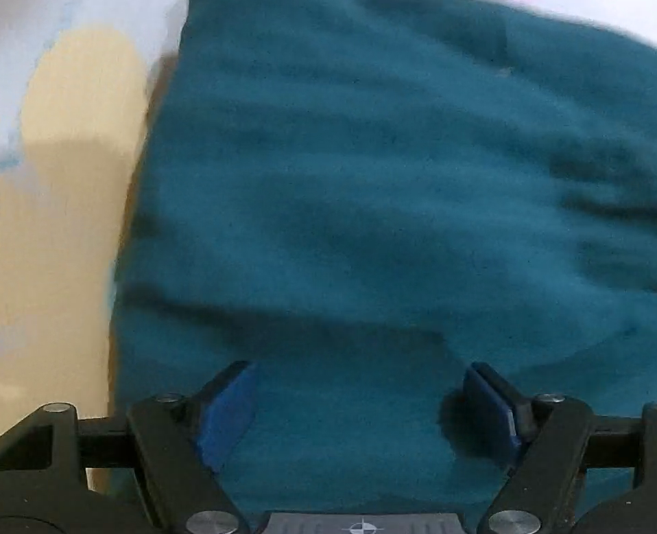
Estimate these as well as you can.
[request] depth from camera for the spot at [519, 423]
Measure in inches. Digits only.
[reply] 3.9
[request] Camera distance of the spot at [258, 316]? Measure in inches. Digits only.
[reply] 5.8
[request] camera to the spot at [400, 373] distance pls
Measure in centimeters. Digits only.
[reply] 14.2
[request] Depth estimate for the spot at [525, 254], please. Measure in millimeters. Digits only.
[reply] 156
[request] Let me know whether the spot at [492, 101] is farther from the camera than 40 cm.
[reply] No.
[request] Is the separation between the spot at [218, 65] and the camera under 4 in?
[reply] No.
